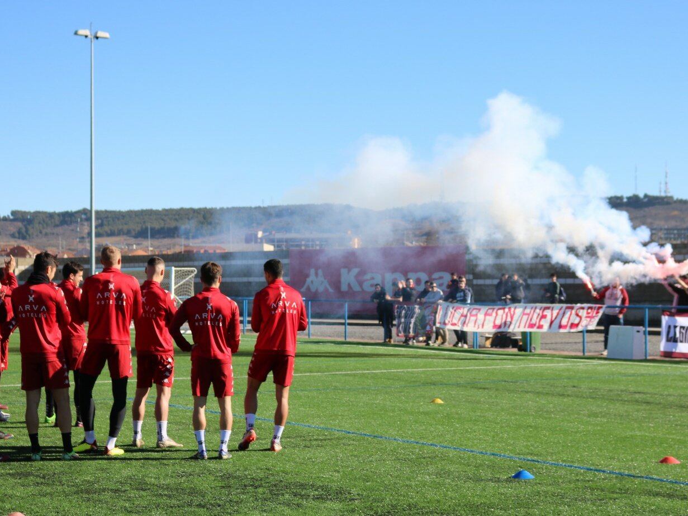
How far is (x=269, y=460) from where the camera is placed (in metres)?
8.11

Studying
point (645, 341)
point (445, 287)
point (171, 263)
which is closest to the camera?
point (645, 341)

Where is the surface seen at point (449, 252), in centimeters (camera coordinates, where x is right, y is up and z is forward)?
(487, 26, 4194)

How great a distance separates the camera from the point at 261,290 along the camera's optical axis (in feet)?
28.5

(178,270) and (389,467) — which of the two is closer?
(389,467)

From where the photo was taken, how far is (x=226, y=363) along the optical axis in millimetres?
8203

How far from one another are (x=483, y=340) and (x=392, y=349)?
3583 millimetres

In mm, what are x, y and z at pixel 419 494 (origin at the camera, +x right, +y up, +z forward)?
(569, -1785, 6828)

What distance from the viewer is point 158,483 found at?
715 cm

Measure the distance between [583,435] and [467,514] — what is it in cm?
398

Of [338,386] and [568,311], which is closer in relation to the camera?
[338,386]

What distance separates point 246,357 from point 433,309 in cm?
640

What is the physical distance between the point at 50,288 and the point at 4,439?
6.82 feet

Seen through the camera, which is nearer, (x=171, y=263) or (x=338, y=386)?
(x=338, y=386)

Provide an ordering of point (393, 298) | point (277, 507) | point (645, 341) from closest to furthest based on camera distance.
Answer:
point (277, 507), point (645, 341), point (393, 298)

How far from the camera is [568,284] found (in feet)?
131

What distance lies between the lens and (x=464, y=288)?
24.4m

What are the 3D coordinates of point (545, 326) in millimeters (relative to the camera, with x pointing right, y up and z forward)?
(4945, -1690, 22254)

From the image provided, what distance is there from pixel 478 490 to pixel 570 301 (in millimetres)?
33772

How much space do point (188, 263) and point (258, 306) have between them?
46977 mm

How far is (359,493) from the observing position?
269 inches

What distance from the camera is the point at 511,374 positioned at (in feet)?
54.2

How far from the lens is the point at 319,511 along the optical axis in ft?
20.6
